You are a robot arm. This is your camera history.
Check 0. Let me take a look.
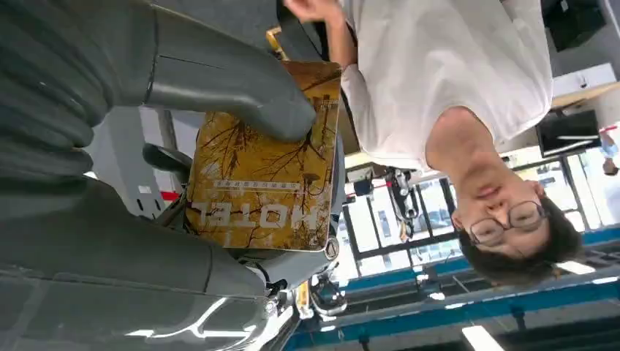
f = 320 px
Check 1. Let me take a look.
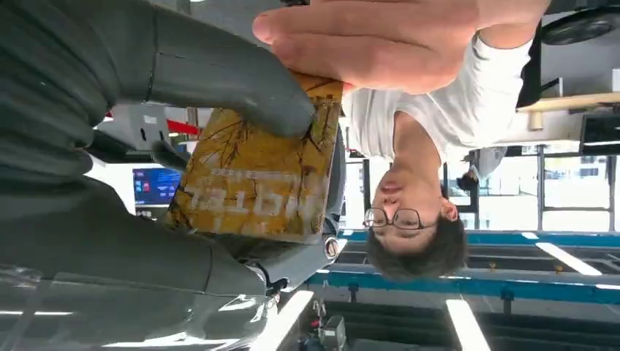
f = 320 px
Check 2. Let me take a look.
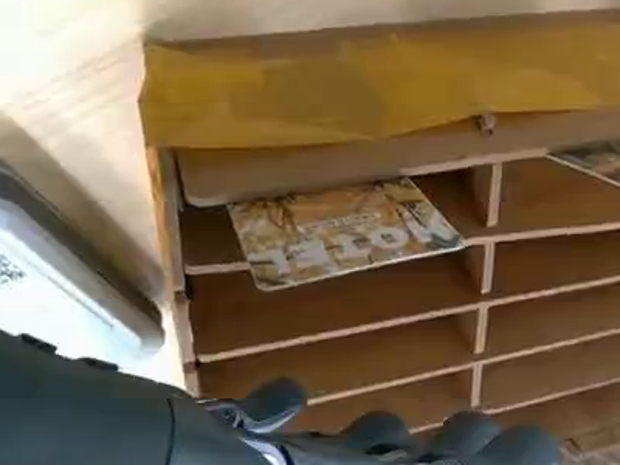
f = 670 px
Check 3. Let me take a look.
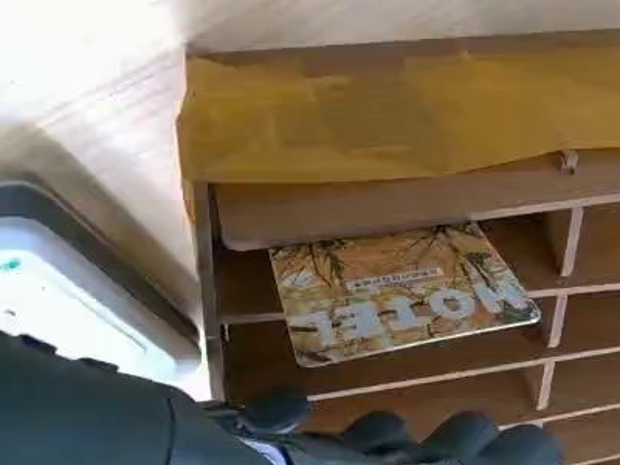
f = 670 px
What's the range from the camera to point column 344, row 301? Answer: That's 0.5 feet.
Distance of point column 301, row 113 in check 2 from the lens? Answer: About 0.6 feet from the camera.
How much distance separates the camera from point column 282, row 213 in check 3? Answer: Roughly 0.5 feet from the viewpoint.
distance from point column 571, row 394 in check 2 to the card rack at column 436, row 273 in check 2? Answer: Looks like 0.3 feet.
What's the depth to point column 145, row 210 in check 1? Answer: 28.7 feet, roughly.
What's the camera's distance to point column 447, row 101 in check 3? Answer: 0.6 feet.
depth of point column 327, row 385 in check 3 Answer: I'd estimate 0.6 feet.
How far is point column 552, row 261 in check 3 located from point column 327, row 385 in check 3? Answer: approx 0.2 feet
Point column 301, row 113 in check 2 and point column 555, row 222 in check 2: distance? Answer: Estimated: 0.3 feet.
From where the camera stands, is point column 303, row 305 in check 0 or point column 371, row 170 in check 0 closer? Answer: Closer: point column 303, row 305 in check 0
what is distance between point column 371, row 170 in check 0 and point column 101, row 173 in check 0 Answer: Roughly 13.4 feet in a straight line.
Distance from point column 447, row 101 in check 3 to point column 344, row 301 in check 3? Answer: roughly 0.2 feet
